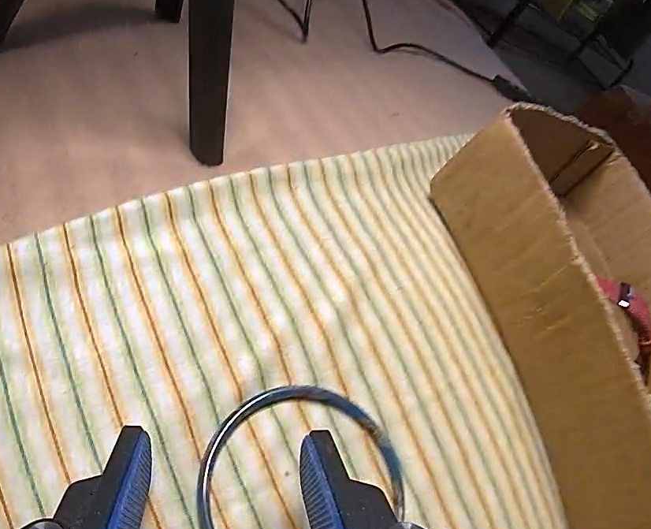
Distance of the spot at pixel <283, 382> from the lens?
about 15.1 cm

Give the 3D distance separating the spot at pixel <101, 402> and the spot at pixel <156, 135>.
about 11.7 cm

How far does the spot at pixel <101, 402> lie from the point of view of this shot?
about 11.9 cm

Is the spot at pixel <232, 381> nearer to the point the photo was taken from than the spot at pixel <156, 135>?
yes

